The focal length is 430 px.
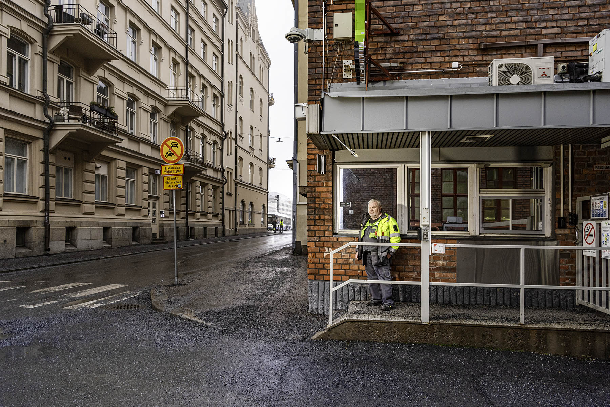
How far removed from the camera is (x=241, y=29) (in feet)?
145

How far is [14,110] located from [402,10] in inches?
565

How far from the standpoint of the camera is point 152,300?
7.77 metres

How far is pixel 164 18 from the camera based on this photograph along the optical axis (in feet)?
88.4

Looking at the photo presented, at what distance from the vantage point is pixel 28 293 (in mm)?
8656

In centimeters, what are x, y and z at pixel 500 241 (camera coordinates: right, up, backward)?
(301, -59, -667)

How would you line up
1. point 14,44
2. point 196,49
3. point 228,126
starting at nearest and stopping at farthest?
point 14,44, point 196,49, point 228,126

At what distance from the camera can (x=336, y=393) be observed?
3863mm

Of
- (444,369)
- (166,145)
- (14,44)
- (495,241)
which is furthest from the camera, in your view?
(14,44)

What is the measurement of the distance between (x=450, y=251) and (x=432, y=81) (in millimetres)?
2675

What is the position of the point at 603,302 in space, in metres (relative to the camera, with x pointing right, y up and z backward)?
(4.07, -1.34, -5.89)

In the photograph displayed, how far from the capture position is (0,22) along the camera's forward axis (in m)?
14.7

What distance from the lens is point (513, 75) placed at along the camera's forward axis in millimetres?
5977

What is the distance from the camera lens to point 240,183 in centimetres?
4372

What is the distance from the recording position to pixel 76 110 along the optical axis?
57.4ft

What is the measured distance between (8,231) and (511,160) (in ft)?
51.0

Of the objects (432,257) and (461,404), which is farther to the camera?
(432,257)

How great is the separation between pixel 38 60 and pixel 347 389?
58.3 ft

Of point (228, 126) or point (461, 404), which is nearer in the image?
point (461, 404)

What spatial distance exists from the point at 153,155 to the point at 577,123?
78.5ft

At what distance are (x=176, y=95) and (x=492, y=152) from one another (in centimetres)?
2573

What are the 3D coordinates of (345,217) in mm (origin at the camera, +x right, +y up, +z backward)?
(655, -232, -7055)

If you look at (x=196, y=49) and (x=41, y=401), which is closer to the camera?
(x=41, y=401)
